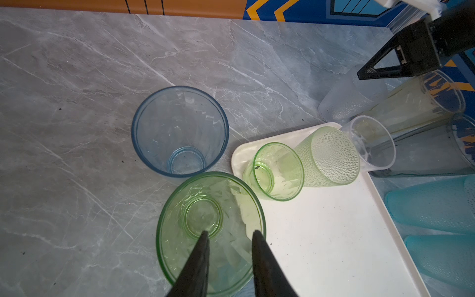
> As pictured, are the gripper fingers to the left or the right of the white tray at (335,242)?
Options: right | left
left
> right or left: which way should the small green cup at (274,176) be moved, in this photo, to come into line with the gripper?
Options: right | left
left
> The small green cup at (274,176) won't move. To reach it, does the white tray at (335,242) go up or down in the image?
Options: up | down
up
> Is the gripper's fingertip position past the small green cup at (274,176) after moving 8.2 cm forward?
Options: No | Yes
No
